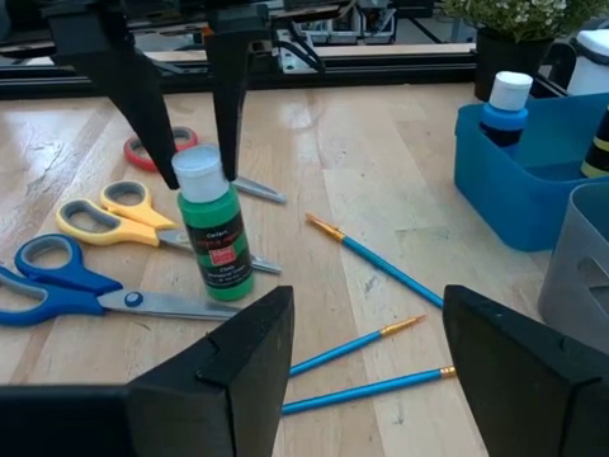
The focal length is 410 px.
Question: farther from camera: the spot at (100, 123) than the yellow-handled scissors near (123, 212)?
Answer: Yep

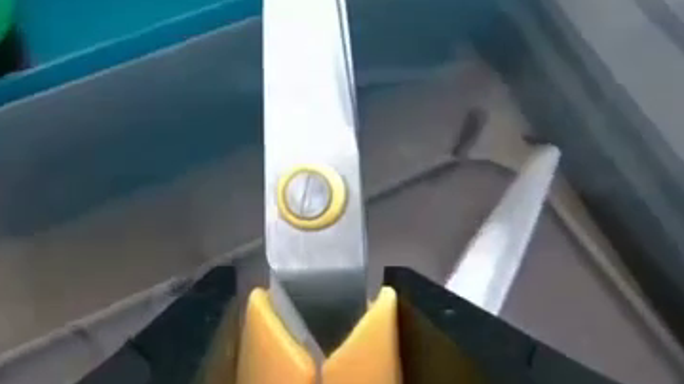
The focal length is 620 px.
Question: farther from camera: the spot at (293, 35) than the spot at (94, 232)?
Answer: Nope

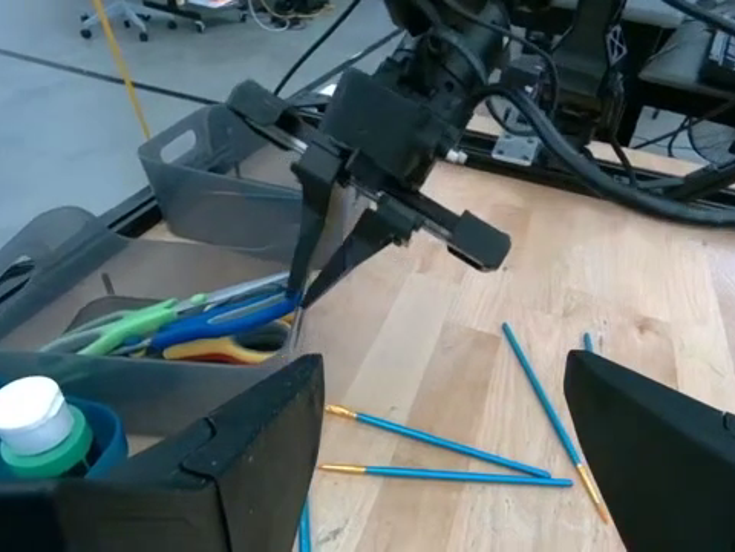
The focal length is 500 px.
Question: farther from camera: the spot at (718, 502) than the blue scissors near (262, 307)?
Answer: Nope

